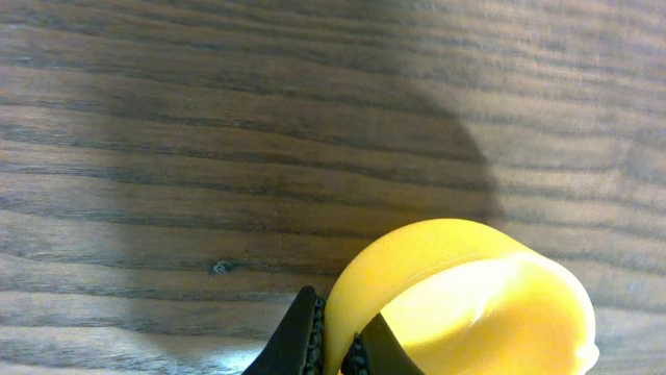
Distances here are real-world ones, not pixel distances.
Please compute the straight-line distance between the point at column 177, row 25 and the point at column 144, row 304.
Best guess: 7.7 cm.
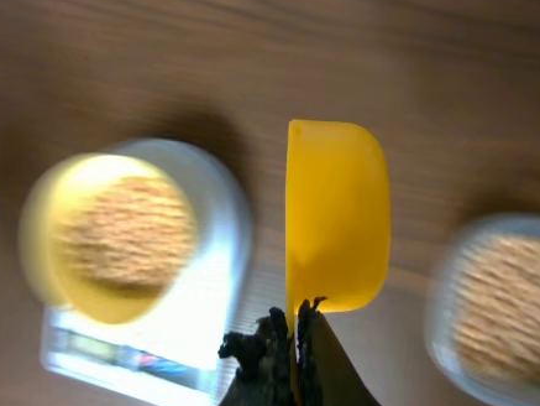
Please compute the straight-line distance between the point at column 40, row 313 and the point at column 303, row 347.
Best guess: 38.9 cm.
